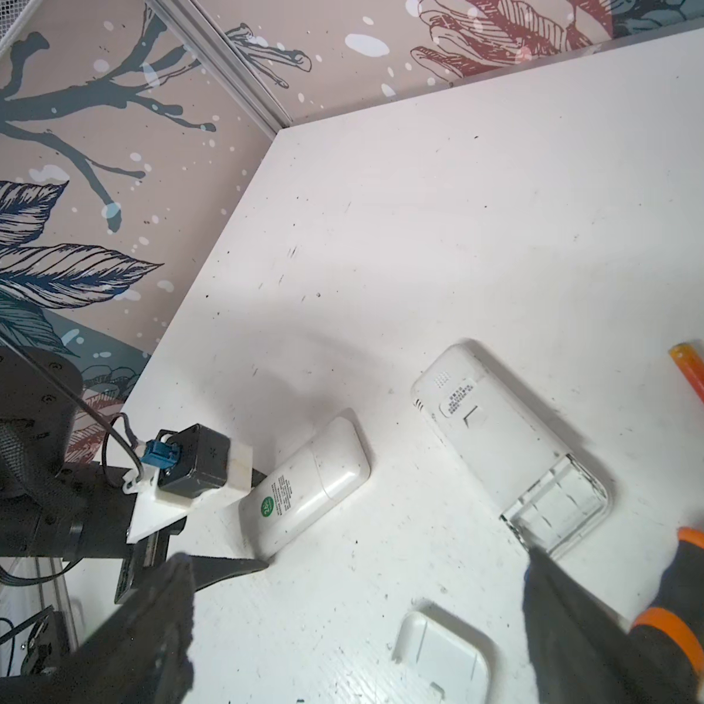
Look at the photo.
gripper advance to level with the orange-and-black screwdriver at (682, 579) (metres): 0.045
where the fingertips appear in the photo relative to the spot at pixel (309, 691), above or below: above
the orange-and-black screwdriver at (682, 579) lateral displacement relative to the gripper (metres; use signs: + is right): +0.139
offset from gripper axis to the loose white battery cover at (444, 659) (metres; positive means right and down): (+0.049, +0.159)
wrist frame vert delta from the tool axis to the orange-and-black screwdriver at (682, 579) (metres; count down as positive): +0.072
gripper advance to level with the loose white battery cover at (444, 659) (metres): 0.062
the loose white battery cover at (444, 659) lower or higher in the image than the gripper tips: lower
